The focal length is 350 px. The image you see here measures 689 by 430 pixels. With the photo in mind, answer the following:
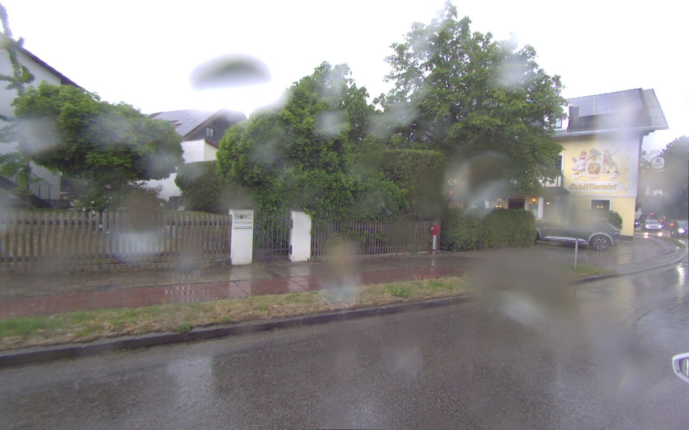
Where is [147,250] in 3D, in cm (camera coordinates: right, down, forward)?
(-418, 67, 740)

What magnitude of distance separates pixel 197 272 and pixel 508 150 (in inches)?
411

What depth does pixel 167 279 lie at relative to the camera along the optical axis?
24.2 feet

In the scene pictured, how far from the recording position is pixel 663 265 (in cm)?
1274

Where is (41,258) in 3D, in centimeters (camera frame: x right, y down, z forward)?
(-555, 71, 640)

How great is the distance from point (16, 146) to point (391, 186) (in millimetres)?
11088

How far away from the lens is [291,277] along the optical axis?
9.08 metres

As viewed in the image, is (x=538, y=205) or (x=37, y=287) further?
(x=538, y=205)

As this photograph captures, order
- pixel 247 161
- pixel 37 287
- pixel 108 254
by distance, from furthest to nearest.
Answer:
1. pixel 247 161
2. pixel 108 254
3. pixel 37 287

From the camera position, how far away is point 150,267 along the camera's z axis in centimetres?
728

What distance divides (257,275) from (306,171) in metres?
2.84

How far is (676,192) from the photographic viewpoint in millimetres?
71201

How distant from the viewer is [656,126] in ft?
68.3

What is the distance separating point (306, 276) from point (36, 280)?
537cm

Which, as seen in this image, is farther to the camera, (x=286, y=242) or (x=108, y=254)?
(x=286, y=242)

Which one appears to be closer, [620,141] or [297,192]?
[297,192]

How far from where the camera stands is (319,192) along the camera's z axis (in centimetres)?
942

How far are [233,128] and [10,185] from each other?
1342 cm

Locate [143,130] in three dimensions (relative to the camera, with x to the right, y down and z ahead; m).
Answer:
(-5.90, -2.42, 10.25)

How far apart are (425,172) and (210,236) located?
6.86 meters

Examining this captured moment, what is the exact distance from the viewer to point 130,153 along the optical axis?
32.8ft

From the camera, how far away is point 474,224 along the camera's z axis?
1354cm

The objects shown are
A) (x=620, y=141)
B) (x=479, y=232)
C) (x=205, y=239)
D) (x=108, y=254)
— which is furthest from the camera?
(x=620, y=141)
